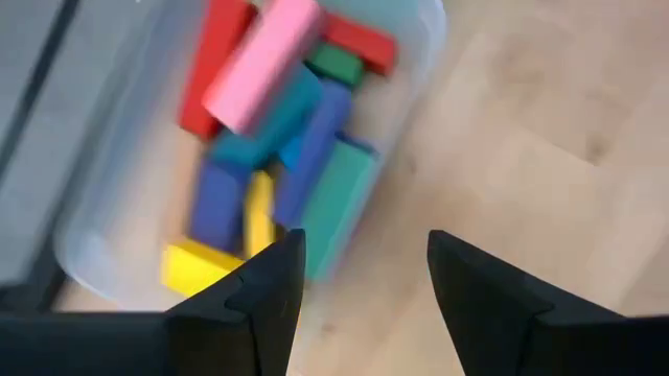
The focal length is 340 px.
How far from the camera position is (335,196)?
0.171 meters

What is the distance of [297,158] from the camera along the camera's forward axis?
16.7cm

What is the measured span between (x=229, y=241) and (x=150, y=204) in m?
0.085

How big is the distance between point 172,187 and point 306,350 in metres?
0.135

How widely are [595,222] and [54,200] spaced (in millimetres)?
340

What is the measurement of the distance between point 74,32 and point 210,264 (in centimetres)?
19.4

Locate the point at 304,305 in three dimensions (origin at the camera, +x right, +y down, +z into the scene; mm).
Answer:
(-20, 71, 209)

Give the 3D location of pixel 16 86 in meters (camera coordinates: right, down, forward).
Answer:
(-0.228, -0.075, 0.238)

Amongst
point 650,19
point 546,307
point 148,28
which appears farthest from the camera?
point 148,28

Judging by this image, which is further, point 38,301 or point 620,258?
point 38,301

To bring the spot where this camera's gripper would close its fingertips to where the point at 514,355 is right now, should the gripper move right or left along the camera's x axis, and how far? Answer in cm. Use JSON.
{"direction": "right", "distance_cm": 2.4}

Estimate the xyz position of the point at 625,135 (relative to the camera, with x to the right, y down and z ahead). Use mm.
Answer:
(152, -30, 177)

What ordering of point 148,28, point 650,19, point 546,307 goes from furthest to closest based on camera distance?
point 148,28 → point 650,19 → point 546,307

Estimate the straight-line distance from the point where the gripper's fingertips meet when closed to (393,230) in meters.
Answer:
0.092

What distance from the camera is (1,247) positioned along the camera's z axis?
0.241 metres

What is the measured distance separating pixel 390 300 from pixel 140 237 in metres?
0.169

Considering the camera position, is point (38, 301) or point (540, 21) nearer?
point (540, 21)

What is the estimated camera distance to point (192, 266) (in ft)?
0.566

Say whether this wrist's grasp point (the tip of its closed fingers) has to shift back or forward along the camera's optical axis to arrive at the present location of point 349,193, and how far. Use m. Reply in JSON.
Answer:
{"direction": "forward", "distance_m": 0.061}

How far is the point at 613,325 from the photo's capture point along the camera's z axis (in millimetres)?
43

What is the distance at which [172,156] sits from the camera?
22.0cm

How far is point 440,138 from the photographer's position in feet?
0.633

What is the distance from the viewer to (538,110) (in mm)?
184

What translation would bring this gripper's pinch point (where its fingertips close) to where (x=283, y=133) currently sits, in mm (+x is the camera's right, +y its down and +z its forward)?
(-38, -49, 66)

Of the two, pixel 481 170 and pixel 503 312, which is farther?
pixel 481 170

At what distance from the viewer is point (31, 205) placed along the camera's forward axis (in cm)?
23.7
